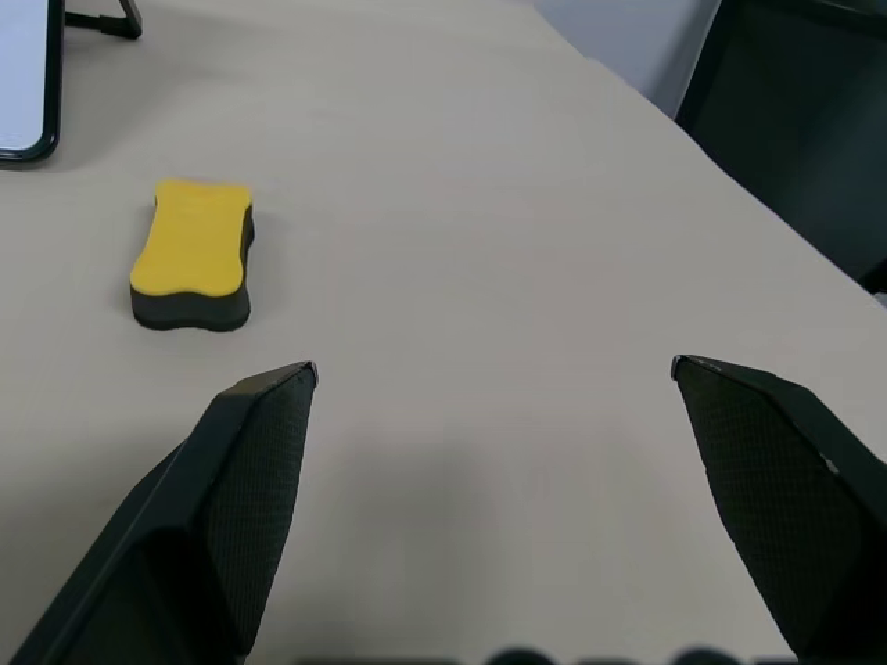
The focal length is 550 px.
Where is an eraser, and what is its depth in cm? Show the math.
Location: (191, 252)
Endpoints: (140, 253), (246, 259)
Span in the image = sqrt((246 - 140)^2 + (259 - 253)^2) = 106 px
True span ≈ 3.4 cm
Distance = focal length * true span / span in the image = 550 * 3.4 / 106 = 17.6 cm
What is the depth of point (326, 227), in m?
0.23
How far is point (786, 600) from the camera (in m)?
0.07
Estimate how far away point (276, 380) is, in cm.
8.6
